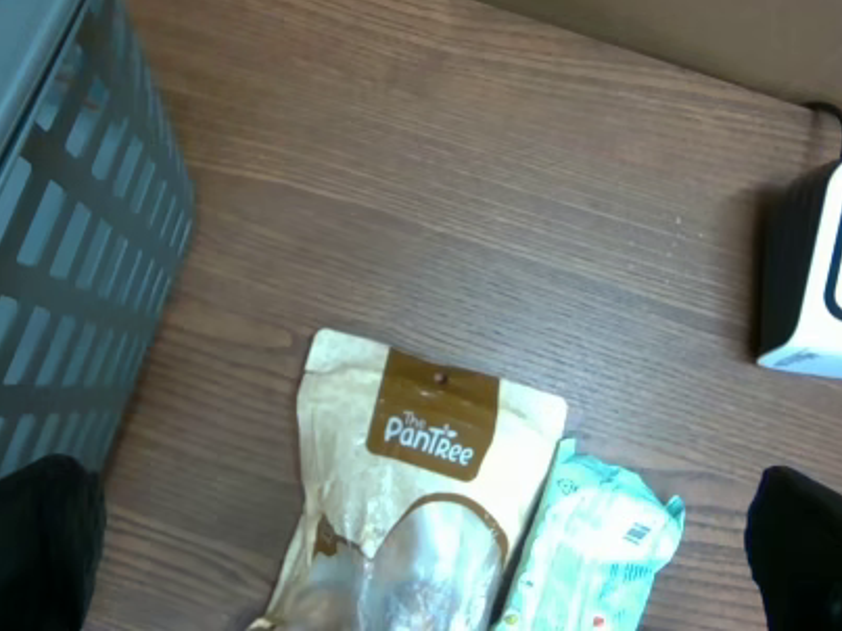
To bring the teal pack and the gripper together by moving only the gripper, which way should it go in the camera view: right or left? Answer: Right
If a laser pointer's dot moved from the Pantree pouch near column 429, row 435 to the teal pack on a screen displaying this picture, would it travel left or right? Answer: Right
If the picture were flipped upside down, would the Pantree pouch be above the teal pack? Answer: No
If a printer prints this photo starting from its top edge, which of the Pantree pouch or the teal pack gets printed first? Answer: The Pantree pouch
